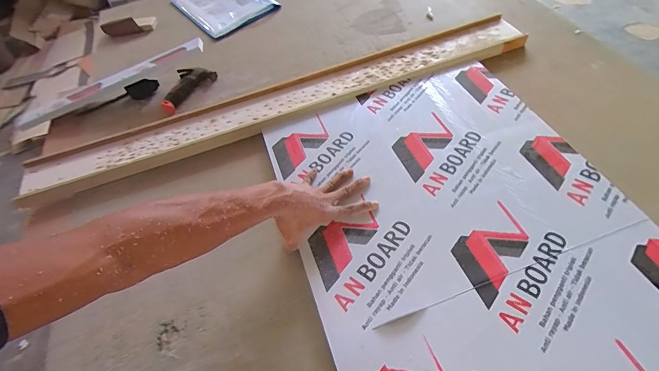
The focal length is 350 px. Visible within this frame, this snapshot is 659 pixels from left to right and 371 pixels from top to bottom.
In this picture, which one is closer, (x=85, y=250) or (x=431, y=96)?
(x=85, y=250)

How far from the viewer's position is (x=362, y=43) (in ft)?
2.953

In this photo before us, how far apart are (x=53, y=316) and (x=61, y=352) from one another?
367mm

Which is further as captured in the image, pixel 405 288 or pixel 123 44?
pixel 123 44

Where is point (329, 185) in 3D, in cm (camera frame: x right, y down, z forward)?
(0.1, -0.1, 63.5)

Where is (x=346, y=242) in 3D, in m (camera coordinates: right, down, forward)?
(0.027, 0.094, 0.579)

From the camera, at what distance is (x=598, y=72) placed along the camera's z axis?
0.736 m

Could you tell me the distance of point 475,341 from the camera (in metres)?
0.469

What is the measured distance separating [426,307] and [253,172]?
0.418 meters

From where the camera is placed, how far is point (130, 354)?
530 millimetres

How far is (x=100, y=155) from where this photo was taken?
0.761m

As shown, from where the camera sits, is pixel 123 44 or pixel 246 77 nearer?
pixel 246 77

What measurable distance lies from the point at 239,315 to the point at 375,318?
0.685ft

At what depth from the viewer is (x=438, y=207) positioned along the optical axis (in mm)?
594

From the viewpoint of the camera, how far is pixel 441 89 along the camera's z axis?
0.744 meters

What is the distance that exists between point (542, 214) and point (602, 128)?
9.38 inches

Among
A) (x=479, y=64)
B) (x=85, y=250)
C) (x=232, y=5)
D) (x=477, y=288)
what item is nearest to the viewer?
(x=85, y=250)

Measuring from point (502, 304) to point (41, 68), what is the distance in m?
2.865

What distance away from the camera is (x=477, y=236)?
0.551m

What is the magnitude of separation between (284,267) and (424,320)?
8.92 inches

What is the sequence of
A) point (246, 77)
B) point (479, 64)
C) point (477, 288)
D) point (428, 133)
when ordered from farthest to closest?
point (246, 77), point (479, 64), point (428, 133), point (477, 288)

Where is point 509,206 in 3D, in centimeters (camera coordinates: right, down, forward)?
(29.3, 3.3, 57.2)

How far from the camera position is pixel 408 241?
0.568 metres
